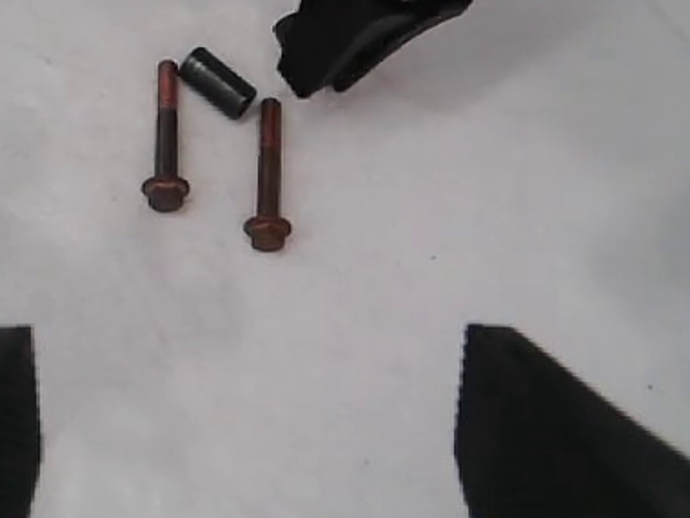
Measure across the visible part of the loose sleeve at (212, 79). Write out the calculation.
Physical size ≈ 3.5 cm
Edges: (185, 57), (247, 108)
Size in pixels = √((247 - 185)² + (108 - 57)²) = 80 px
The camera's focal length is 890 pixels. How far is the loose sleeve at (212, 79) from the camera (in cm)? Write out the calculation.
Depth = focal length · physical size / size in pixels = 890 · 3.5 / 80 = 38.9 cm
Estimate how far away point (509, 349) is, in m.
0.106
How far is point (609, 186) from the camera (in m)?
0.420
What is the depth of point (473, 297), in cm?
38.2
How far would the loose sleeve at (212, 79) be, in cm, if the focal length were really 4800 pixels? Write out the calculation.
Depth = focal length · physical size / size in pixels = 4800 · 3.5 / 80 = 210.0 cm
